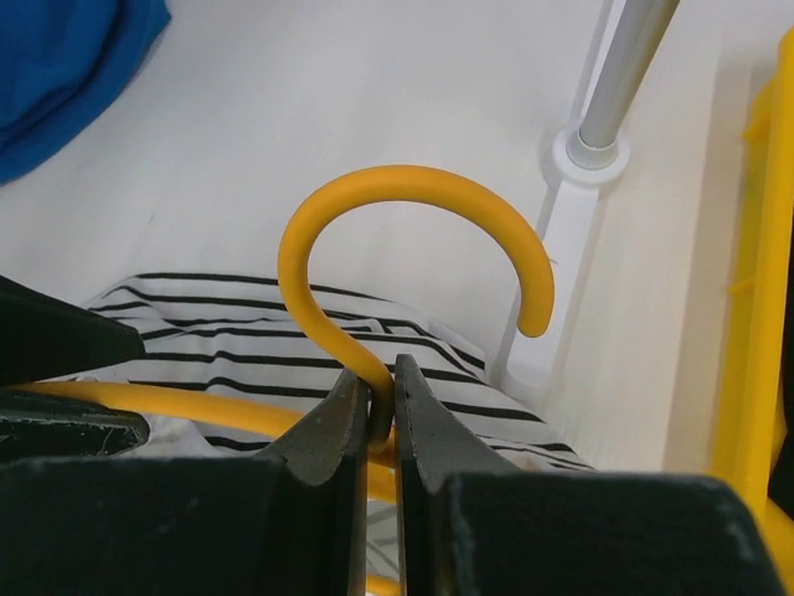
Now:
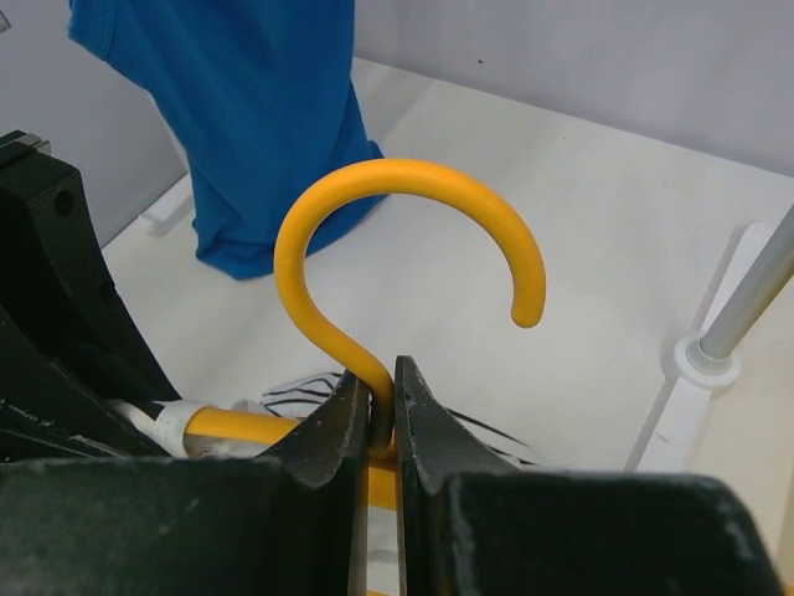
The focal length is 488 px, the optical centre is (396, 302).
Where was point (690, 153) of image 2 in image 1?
out of view
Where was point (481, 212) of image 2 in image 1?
moved
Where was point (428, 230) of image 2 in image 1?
[231, 60]
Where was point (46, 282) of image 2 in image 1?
out of view
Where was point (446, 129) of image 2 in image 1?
out of view
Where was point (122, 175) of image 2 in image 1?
out of view
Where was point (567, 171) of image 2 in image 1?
out of view
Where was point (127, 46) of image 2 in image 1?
out of view
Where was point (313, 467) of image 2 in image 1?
on the gripper
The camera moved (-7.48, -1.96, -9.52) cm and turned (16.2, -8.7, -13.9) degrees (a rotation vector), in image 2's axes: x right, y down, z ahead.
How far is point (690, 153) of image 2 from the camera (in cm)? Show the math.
In image 1: out of view, so can't triangulate
Depth by eye ~ 60.4 cm
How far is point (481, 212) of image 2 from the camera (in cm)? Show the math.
In image 1: it moved, so can't triangulate
Depth by eye ~ 8.7 cm
